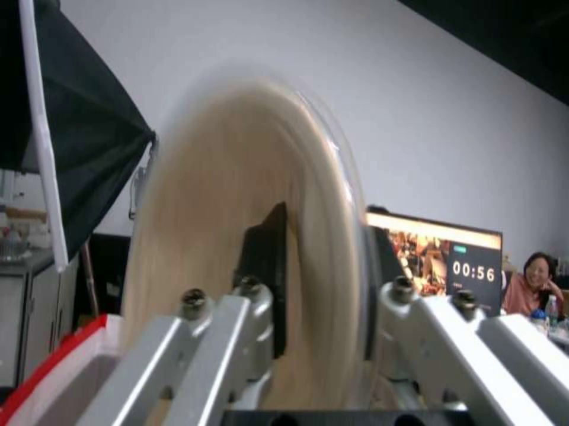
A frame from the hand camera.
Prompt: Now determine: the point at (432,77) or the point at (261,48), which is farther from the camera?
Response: The point at (432,77).

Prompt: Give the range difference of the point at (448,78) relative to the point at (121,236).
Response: Approx. 3 feet.

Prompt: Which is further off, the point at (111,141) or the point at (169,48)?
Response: The point at (169,48).

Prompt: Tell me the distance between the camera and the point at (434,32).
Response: Approx. 10 feet.

